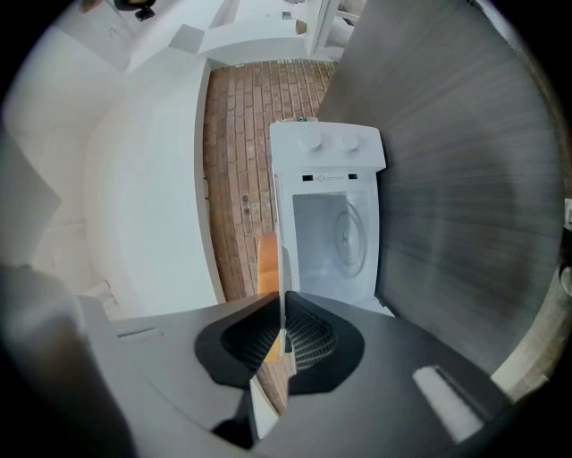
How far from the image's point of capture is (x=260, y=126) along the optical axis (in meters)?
0.68

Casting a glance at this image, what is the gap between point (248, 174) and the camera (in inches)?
28.57

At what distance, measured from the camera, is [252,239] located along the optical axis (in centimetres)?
77.6

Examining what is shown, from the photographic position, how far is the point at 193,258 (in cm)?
64.0

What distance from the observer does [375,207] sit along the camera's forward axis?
0.945ft

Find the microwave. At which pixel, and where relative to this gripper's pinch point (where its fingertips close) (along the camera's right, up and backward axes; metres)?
(334, 237), offset (0.193, 0.011, -0.388)

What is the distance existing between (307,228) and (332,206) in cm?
12.4

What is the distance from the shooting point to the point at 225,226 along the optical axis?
76.2 cm

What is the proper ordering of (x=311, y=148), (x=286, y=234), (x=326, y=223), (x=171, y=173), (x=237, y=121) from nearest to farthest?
(x=311, y=148)
(x=286, y=234)
(x=326, y=223)
(x=171, y=173)
(x=237, y=121)

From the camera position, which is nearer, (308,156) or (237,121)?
(308,156)

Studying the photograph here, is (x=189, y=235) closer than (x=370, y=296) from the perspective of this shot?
No

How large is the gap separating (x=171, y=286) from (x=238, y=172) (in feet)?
2.73

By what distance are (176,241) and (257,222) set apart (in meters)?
0.48

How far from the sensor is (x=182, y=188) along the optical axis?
0.59 meters

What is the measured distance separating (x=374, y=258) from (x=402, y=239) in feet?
0.29

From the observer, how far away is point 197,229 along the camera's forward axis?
621 millimetres

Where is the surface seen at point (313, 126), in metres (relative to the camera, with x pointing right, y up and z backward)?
(0.052, 0.190, -0.218)

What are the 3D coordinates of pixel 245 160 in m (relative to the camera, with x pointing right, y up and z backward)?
(-0.235, 0.381, -0.713)
